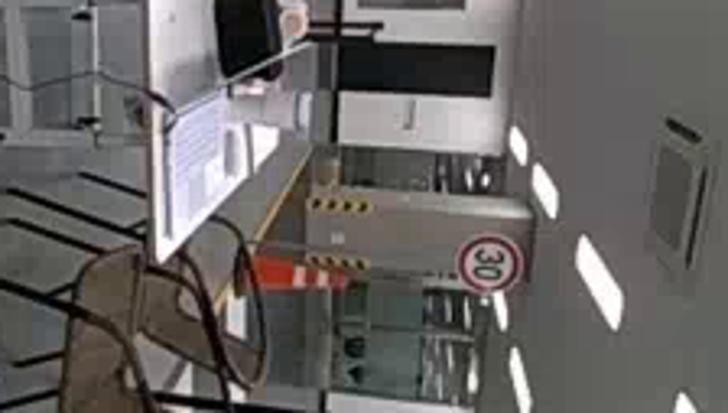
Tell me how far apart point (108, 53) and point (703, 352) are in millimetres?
3429

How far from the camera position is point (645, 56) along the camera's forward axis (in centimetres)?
522.9

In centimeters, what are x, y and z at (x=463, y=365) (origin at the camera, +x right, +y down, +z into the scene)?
(154.0, 257.1, 1197.2)

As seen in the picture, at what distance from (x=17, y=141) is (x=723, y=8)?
3905 millimetres

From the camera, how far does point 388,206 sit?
8.70 meters

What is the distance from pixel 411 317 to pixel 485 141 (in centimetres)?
318.3

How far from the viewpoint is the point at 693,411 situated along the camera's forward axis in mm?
4026

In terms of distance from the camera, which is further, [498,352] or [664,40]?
[498,352]

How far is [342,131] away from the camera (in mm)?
10416

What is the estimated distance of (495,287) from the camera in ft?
17.58

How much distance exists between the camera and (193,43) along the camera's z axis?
1364mm

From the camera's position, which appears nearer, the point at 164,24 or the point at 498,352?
the point at 164,24

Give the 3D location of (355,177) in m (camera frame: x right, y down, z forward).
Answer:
(-0.163, -0.456, 10.845)

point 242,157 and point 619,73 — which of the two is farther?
point 619,73

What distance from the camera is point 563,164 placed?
7387 mm

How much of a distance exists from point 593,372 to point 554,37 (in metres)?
3.81

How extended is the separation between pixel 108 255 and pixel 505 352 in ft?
28.94

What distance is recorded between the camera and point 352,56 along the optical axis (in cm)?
994.3

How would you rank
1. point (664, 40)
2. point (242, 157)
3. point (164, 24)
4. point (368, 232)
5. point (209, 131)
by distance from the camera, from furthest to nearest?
point (368, 232), point (664, 40), point (242, 157), point (209, 131), point (164, 24)

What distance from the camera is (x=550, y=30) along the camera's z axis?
820.7 centimetres

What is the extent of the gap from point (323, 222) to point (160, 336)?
21.794 ft

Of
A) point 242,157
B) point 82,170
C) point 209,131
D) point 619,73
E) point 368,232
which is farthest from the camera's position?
point 368,232

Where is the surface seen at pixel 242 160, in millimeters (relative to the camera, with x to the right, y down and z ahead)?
(-326, -121, 1839)
